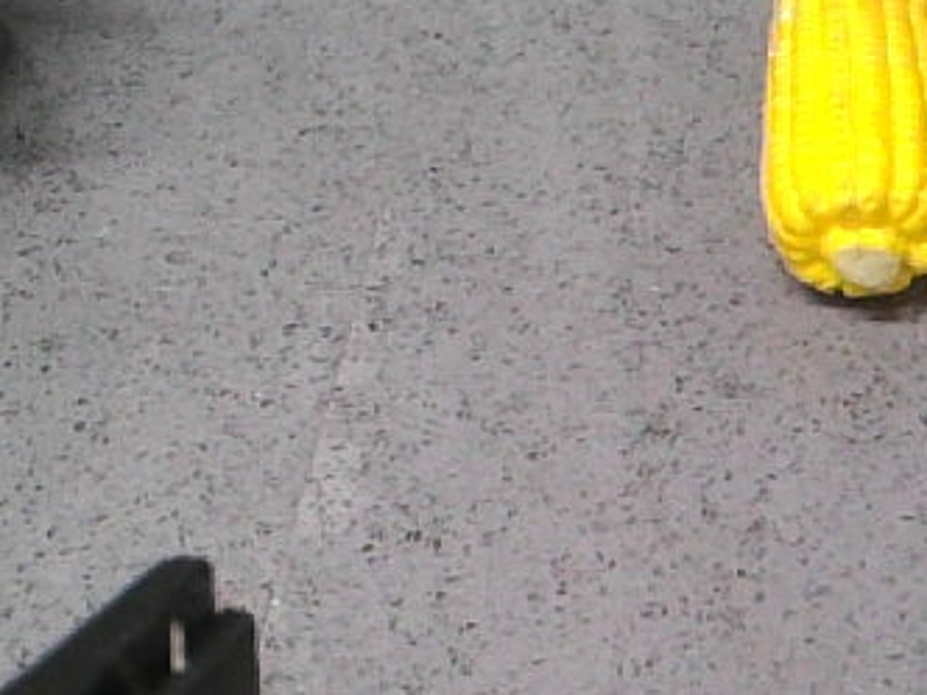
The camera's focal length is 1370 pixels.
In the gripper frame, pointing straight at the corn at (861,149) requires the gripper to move down.
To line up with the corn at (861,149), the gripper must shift right.
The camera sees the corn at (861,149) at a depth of 13.4 inches.
